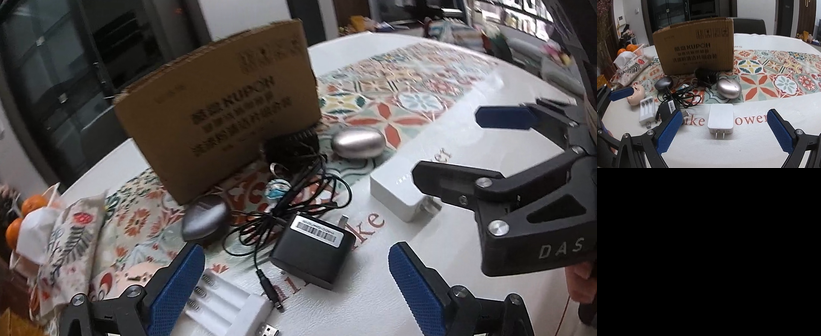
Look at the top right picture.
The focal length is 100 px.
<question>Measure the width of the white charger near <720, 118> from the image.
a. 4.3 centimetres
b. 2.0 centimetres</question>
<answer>a.</answer>
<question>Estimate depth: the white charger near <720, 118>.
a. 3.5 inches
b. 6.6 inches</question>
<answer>b.</answer>
